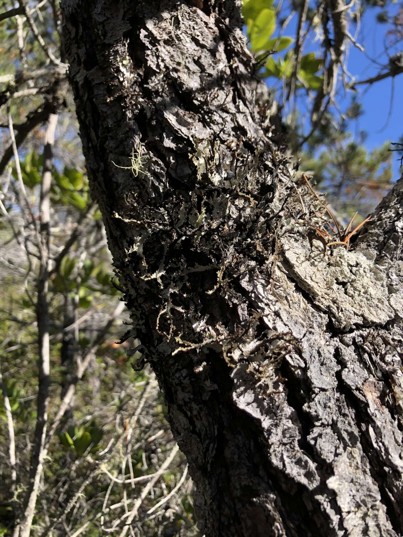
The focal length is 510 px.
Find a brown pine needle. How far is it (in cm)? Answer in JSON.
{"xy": [324, 205], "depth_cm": 31.7}
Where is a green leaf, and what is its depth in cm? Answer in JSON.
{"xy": [262, 30], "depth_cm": 52.5}
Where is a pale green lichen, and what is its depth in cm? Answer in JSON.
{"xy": [136, 162], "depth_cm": 30.4}
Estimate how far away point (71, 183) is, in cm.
69.4
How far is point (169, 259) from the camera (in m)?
0.295
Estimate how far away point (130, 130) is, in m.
0.313
